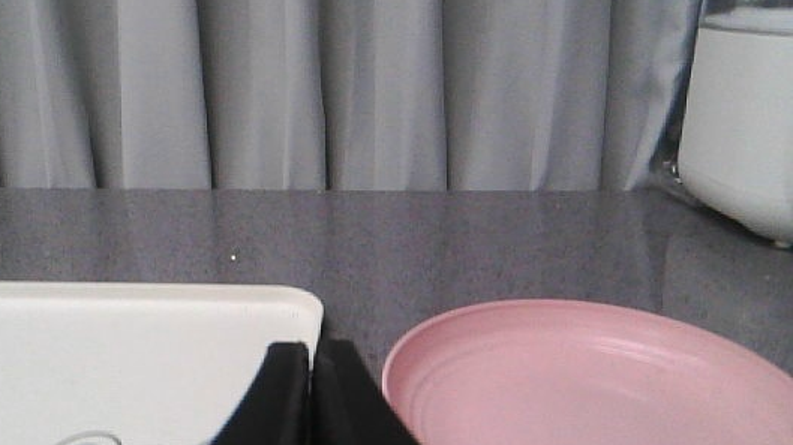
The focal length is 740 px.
<question>You're trying to reach the tray at <5, 409>. Move left or right?</question>
<answer>Left</answer>
<question>In the wrist camera image, what side-to-side and up-down translation aligns the tool tip with the pink plate (mm)? No need to be exact.</question>
<answer>Right by 150 millimetres, then down by 156 millimetres</answer>
<question>Forward distance along the tool axis, fingertips to the tray at <5, 409> (mm)? No need to be exact.</question>
<answer>232 millimetres</answer>
<question>fingertips to the pink plate, forward component along the gripper's axis only (mm)? No need to be exact.</question>
<answer>191 millimetres</answer>
